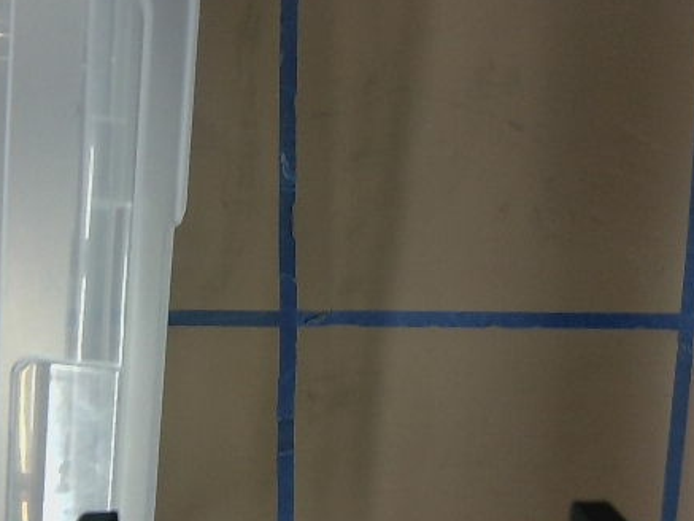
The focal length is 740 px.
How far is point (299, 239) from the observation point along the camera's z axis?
0.43 metres

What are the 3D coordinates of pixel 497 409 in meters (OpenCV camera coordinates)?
(0.091, 0.090, 0.459)

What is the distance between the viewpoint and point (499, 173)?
438 millimetres

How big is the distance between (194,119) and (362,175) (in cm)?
10.2

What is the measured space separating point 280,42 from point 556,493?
12.59 inches

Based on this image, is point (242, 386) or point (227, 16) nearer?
point (227, 16)

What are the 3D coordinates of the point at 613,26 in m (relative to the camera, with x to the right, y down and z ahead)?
(0.150, -0.132, 0.430)

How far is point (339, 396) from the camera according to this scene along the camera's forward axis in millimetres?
450

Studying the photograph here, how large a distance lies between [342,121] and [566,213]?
0.466 ft

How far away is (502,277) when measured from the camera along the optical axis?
44.7 cm

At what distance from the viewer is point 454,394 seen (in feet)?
1.49

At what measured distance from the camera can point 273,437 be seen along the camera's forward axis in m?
0.45

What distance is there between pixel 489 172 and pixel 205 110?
0.17 metres

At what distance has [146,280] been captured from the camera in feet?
0.90

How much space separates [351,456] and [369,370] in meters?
0.06

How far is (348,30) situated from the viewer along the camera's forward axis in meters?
0.42

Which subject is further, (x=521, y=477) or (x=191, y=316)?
(x=521, y=477)

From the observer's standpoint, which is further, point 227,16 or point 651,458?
point 651,458

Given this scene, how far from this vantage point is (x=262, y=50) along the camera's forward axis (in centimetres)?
41.6

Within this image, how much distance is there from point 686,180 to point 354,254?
19.7 cm

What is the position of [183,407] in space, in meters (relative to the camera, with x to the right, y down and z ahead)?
(-0.099, 0.089, 0.442)
